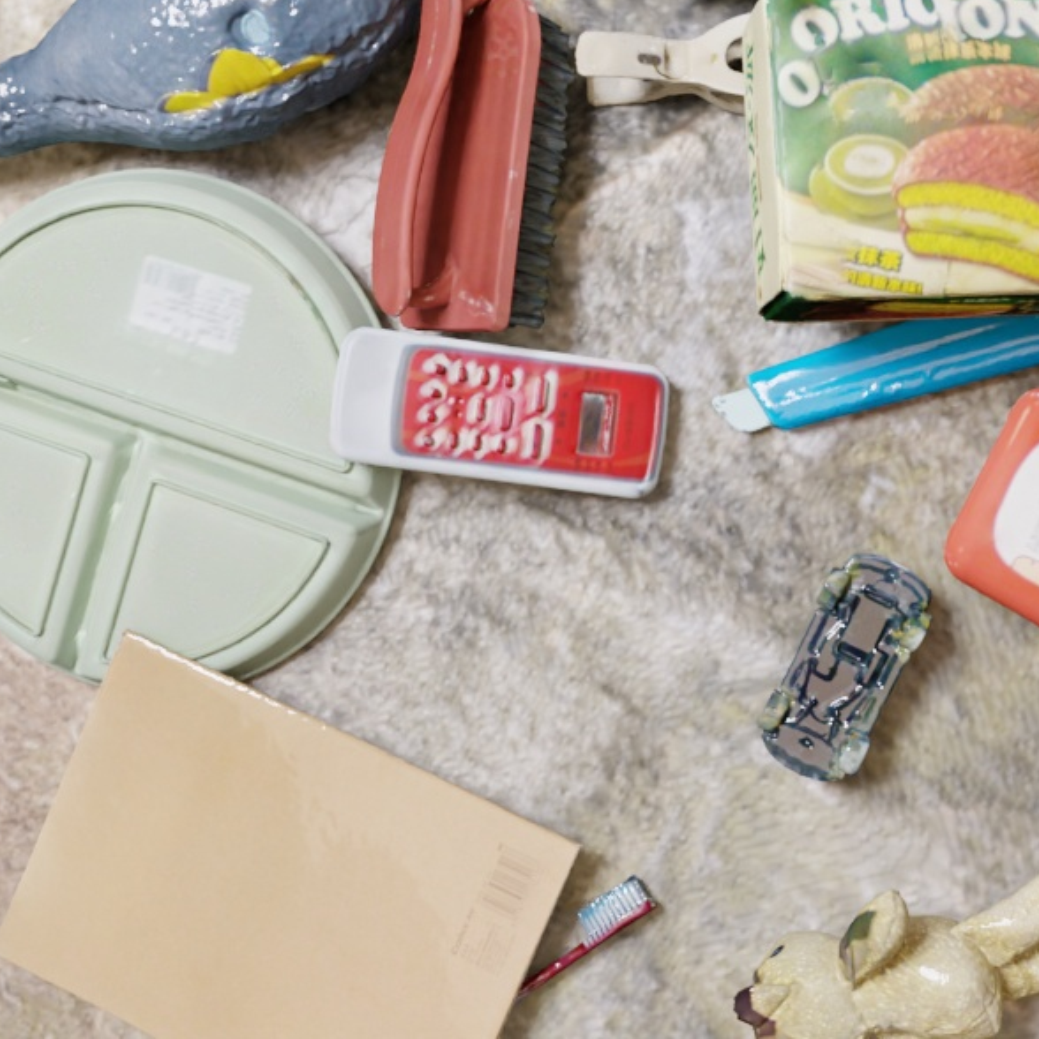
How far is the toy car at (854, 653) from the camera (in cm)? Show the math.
Edges: (896, 564), (795, 772)
True span ≈ 9.0 cm
Apparent span = √((896 - 795)² + (772 - 564)²) = 231 px
Focal length ≈ 1620 px
Distance = focal length · true span / apparent span = 1620 · 9.0 / 231 = 63.1 cm
